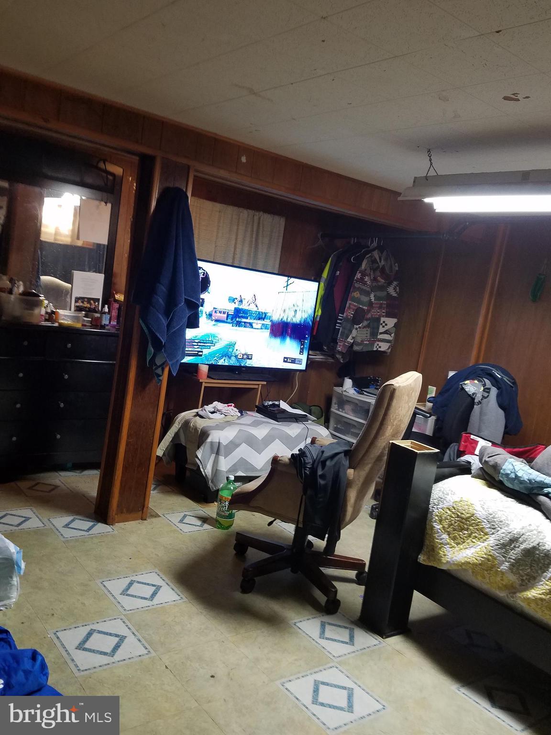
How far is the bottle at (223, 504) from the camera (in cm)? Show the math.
Endpoints: (229, 475), (224, 530)
True size ≈ 33.3 cm
Apparent size = √((229 − 224)² + (530 − 475)²) = 55 px
Focal length ≈ 550 px
Depth = focal length × true size ÷ apparent size = 550 × 33.3 ÷ 55 = 333.0 cm
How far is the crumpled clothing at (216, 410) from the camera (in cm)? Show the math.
Endpoints: (197, 411), (239, 411)
True size ≈ 31.4 cm
Apparent size = 239 − 197 = 42 px
Depth = focal length × true size ÷ apparent size = 550 × 31.4 ÷ 42 = 411.2 cm
